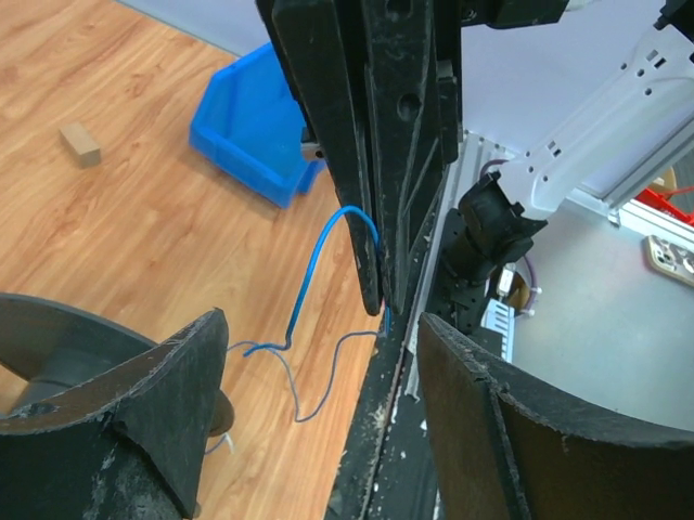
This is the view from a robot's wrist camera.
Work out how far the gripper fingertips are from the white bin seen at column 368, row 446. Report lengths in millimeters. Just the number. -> Can't see any white bin
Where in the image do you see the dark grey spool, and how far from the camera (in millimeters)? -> column 40, row 338, 302 mm
